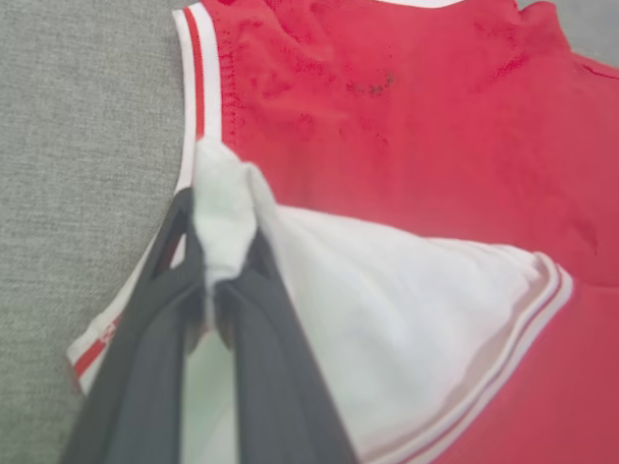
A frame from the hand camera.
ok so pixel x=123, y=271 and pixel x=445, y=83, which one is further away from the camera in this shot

Pixel x=445, y=83.

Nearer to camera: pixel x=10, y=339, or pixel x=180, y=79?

Pixel x=10, y=339.

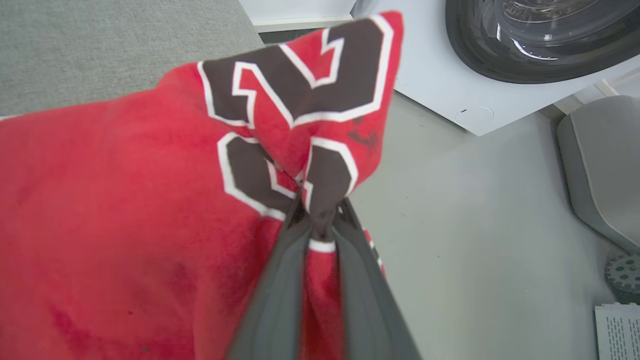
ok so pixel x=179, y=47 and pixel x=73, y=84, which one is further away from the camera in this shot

Pixel x=179, y=47.

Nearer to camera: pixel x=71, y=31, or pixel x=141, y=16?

Pixel x=71, y=31.

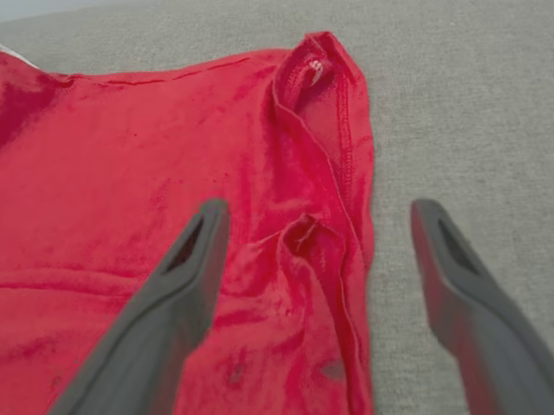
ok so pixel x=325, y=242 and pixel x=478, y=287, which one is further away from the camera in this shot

Pixel x=325, y=242.

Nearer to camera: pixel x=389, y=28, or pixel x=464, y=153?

Pixel x=464, y=153.

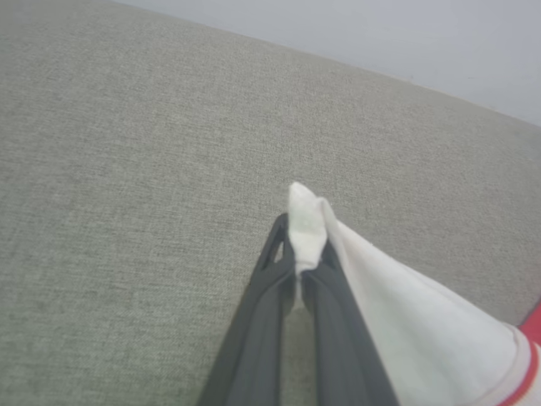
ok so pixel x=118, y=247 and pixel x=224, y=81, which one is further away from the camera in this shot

Pixel x=224, y=81.

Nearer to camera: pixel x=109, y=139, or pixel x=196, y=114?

Pixel x=109, y=139.

